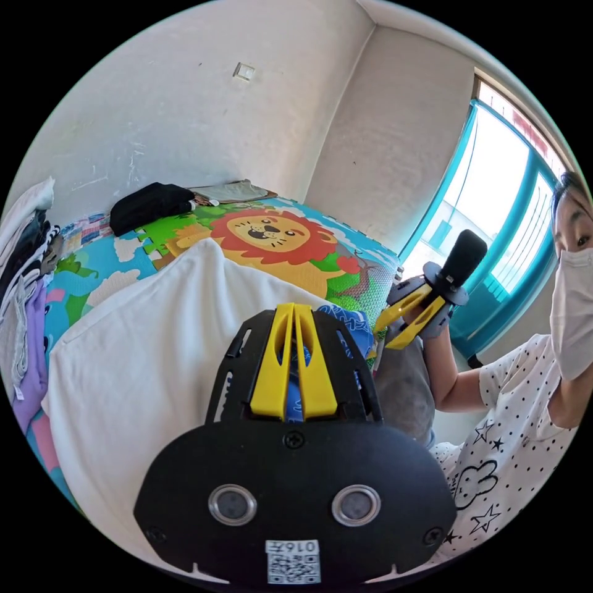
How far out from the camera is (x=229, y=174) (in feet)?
3.288

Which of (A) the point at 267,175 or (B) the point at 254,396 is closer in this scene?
(B) the point at 254,396

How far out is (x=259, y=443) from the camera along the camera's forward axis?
0.145ft

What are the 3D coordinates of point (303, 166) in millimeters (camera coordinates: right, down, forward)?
(34, -1482, 1558)

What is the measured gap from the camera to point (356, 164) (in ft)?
4.868

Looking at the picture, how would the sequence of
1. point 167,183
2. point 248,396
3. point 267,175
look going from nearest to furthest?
point 248,396, point 167,183, point 267,175

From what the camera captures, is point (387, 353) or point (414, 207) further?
point (414, 207)

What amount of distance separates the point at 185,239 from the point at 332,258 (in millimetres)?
482

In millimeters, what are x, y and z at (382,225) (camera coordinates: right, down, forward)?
(931, -885, 1747)

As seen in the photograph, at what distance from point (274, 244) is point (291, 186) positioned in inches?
60.44

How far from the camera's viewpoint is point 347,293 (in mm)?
457

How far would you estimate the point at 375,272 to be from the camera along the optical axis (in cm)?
60.1

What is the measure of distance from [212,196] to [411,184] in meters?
1.846

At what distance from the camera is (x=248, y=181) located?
1.034 meters

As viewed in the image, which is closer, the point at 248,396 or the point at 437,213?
the point at 248,396

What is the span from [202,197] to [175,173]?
0.302 meters

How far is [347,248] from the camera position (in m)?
0.680

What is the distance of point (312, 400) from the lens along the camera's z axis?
0.063m

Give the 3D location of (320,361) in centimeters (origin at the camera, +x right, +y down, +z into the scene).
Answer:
(0.9, 2.8, 7.9)

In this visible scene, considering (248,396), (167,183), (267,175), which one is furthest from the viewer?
(267,175)

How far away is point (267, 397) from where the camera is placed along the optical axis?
0.064m

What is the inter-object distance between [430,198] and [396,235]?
0.586m

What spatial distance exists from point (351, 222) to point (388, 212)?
0.454 m
